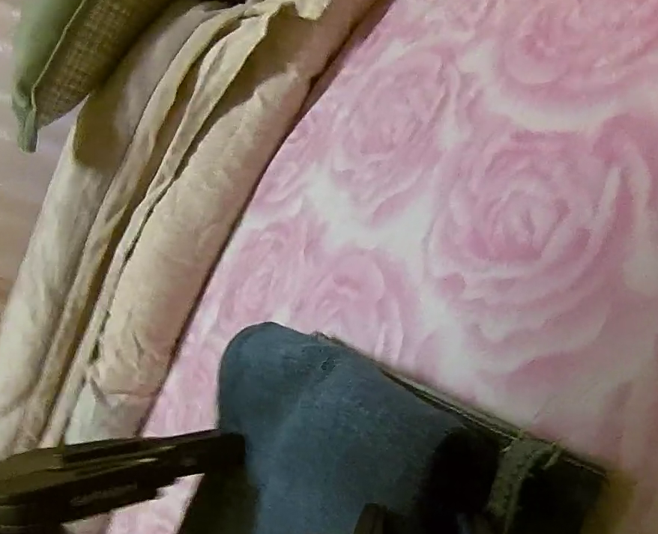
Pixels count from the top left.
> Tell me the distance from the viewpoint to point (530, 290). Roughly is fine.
22 cm
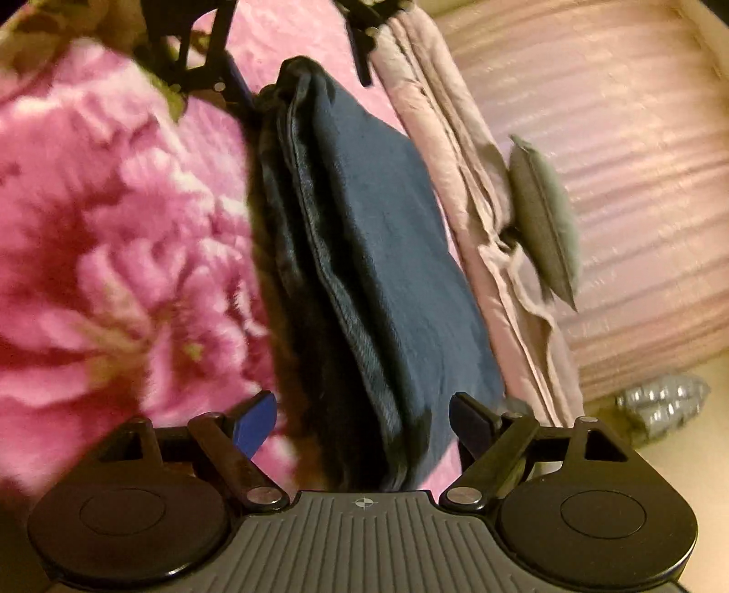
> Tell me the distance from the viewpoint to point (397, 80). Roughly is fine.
61 cm
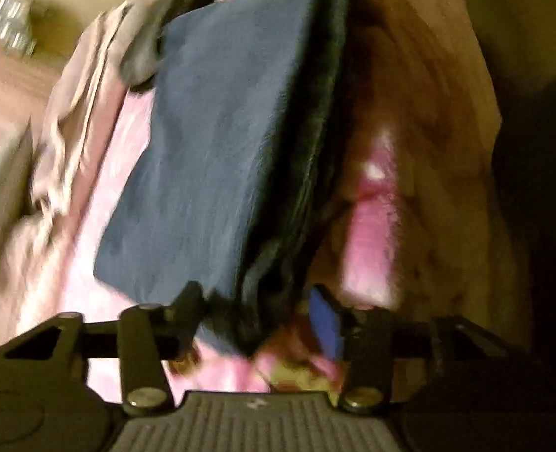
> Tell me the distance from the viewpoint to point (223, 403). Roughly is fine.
6 cm
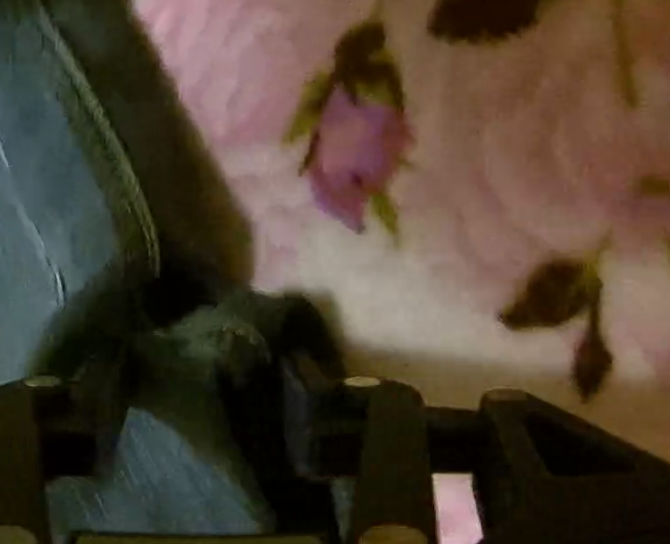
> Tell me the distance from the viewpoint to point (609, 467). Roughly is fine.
8 cm
